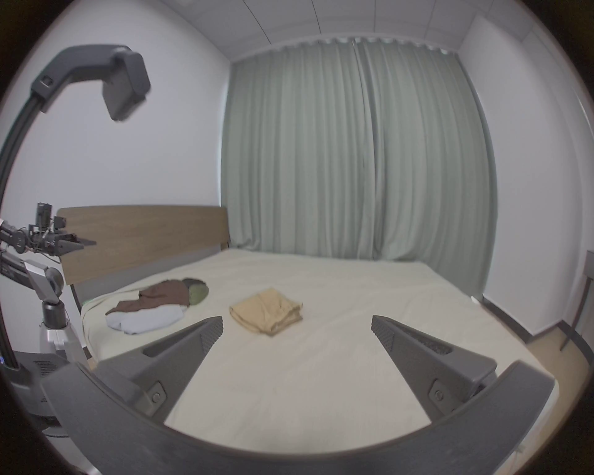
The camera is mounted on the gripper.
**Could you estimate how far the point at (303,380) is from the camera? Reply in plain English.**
The camera is 1 foot from the point at (303,380).

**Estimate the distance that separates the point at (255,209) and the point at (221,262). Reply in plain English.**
I'd say 2 feet.

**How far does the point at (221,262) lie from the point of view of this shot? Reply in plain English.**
I'd estimate 4 feet.

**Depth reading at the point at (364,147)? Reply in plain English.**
The camera is 4 feet from the point at (364,147).

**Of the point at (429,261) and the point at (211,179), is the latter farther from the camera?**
yes

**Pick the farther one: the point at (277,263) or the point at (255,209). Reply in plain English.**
The point at (255,209) is further.

